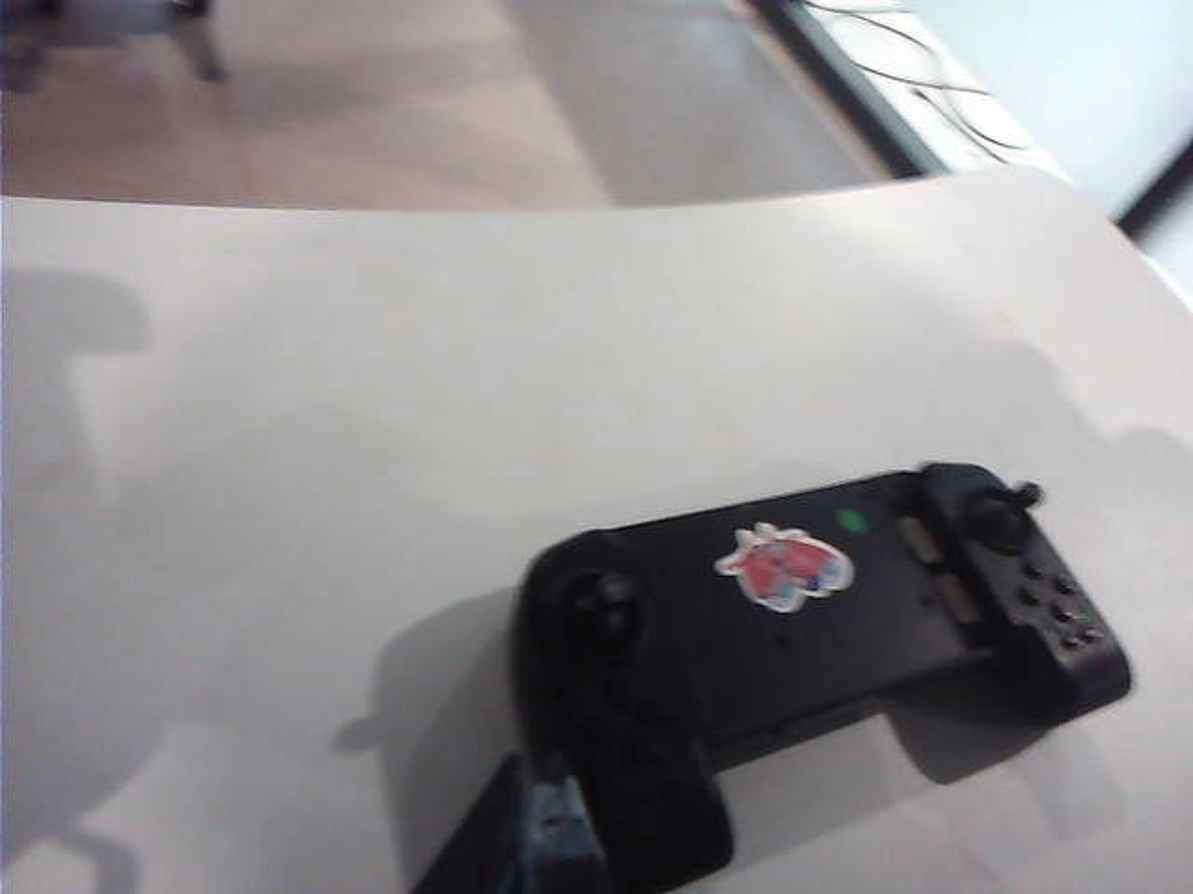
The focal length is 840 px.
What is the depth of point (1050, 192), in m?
0.58
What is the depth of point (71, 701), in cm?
24.4
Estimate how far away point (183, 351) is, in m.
0.32
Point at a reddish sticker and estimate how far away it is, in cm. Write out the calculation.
Location: (789, 567)
Opposite edges: (739, 545), (830, 593)
Apparent size = √((830 - 739)² + (593 - 545)²) = 103 px
Physical size ≈ 3.7 cm
Depth = focal length × physical size / apparent size = 840 × 3.7 / 103 = 30.2 cm
